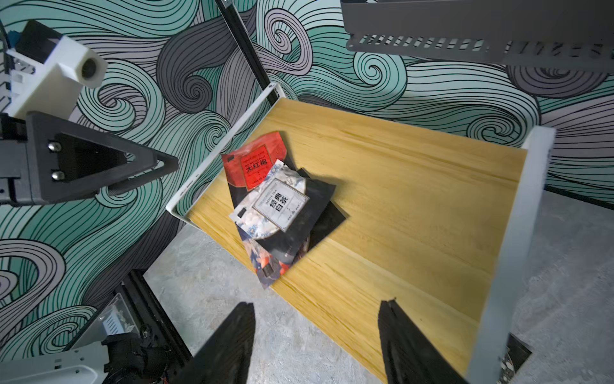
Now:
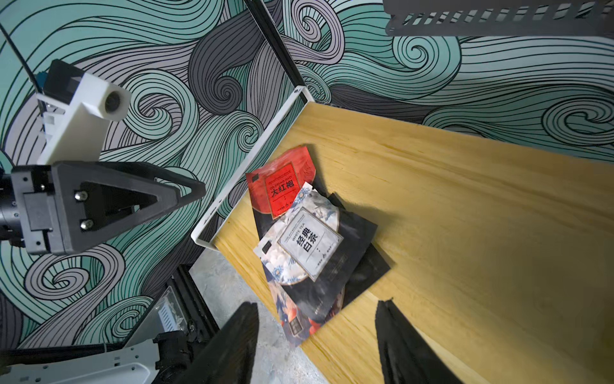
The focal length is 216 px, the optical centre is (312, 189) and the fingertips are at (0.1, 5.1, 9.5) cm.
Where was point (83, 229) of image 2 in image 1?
[54, 179]
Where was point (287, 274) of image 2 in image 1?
[260, 231]
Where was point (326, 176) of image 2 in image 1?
[295, 155]
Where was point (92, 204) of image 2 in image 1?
[64, 158]
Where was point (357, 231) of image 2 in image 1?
[320, 192]
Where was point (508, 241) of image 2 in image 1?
[429, 194]
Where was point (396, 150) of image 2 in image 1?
[352, 135]
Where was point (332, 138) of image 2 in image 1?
[300, 126]
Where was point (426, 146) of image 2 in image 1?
[374, 132]
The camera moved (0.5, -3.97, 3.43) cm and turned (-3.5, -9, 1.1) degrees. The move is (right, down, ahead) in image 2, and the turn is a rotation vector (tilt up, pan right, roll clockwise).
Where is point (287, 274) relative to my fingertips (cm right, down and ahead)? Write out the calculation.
Same point in image 1: (260, 231)
Lens distortion: small
With the camera's turn undone = (260, 231) rotated by (3.5, 9, -1.1) degrees = (296, 217)
Disparity in y = 217 - 274 = -57 px
Pixels from centre = 217 - 189 = 28 px
Depth = (focal length * move down - pixels from centre * move ahead) / disparity = (216 * (-3.97) - 28 * 3.43) / (-57) = (-857.52 - 96.04) / (-57) = -953.56 / (-57) = 16.7 cm
Right of the camera ≈ -1.9 cm
Down from the camera ≈ 6.2 cm
From the fingertips = (right, down, depth) - fingertips = (-1.9, 6.2, 16.7) - (0.1, 5.1, 9.5) = (-2.0, 1.1, 7.2) cm
Between the fingers? no
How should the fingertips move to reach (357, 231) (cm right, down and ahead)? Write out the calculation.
Same point in image 1: (320, 192)
Lens distortion: small
With the camera's turn undone = (320, 192) rotated by (3.5, 9, -1.1) degrees = (354, 178)
Disparity in y = 178 - 231 = -53 px
Pixels from centre = 178 - 189 = -11 px
Depth = (focal length * move down - pixels from centre * move ahead) / disparity = (216 * (-3.97) - (-11) * 3.43) / (-53) = (-857.52 - (-37.73)) / (-53) = -819.79 / (-53) = 15.5 cm
Right of the camera ≈ 3.2 cm
Down from the camera ≈ 2.8 cm
From the fingertips = (right, down, depth) - fingertips = (3.2, 2.8, 15.5) - (0.1, 5.1, 9.5) = (3.1, -2.3, 6.0) cm
Between the fingers? no
